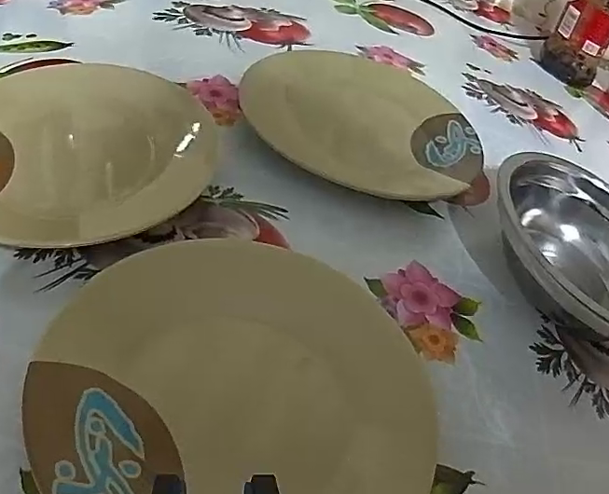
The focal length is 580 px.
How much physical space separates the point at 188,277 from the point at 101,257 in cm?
4.3

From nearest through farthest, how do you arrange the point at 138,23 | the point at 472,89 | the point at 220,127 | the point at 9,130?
the point at 9,130, the point at 220,127, the point at 138,23, the point at 472,89

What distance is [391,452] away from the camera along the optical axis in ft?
0.648

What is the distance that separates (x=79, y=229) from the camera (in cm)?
22.5

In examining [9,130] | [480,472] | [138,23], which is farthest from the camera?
[138,23]

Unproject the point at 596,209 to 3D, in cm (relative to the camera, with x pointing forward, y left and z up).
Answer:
(32.3, -18.1, 3.0)

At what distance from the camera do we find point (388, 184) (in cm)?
29.8

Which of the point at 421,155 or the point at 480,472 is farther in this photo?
the point at 421,155

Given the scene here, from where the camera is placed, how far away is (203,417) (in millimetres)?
195

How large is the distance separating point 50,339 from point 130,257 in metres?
0.048

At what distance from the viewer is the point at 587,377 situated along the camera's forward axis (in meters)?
0.264

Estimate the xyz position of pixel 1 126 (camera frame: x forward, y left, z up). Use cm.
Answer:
(26.7, 15.4, 6.9)

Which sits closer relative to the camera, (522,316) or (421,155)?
(522,316)

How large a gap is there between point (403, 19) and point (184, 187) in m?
0.376

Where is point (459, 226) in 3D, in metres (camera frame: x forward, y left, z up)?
(0.313, -0.086, 0.013)

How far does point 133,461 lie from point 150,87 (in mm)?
209

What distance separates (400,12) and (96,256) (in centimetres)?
43.6

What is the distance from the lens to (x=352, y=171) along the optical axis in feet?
0.994

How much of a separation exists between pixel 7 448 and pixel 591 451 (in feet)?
0.816

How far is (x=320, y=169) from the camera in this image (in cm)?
28.9

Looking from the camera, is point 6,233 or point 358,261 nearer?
point 6,233

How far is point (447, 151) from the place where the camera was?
1.113 feet

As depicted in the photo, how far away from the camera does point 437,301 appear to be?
268 mm
